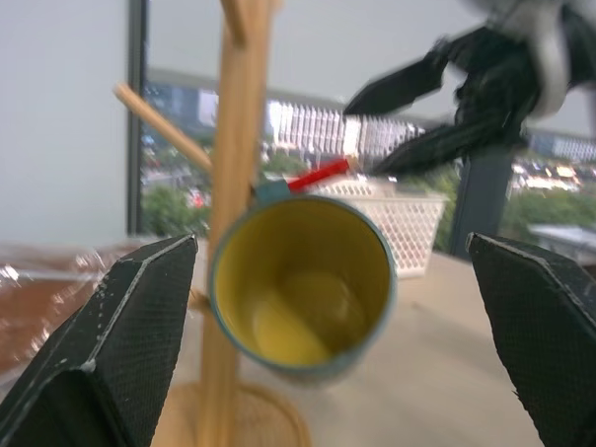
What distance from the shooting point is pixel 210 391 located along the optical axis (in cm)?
24.1

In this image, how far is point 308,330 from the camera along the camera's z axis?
8.09 inches

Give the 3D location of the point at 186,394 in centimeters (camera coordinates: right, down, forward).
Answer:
(-8.2, 12.6, 28.4)

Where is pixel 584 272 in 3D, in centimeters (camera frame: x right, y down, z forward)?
(5.3, 0.9, 7.1)

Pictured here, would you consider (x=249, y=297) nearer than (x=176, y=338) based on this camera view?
No

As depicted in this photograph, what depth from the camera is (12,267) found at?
277 millimetres

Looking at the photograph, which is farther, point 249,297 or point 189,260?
point 249,297

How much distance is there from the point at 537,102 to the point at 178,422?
290 mm

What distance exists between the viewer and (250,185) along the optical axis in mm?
210

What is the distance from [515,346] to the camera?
78 millimetres

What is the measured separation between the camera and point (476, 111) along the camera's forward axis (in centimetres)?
21.2

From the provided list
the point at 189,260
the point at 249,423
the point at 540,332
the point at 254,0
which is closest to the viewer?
the point at 540,332

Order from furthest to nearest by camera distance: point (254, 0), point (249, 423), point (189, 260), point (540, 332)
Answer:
point (249, 423) > point (254, 0) > point (189, 260) > point (540, 332)

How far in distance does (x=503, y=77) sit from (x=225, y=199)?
0.531 feet

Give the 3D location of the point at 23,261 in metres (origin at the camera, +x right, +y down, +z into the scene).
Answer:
(-0.207, 0.029, 0.289)

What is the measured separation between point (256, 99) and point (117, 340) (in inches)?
6.38

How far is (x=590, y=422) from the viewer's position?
2.39 inches

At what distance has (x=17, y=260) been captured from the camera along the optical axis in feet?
0.943

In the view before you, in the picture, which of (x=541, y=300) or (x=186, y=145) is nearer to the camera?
(x=541, y=300)

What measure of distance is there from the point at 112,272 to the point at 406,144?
18.2 cm

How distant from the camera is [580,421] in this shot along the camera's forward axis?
62 millimetres

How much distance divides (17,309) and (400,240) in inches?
19.41

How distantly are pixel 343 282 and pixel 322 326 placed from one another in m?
0.026
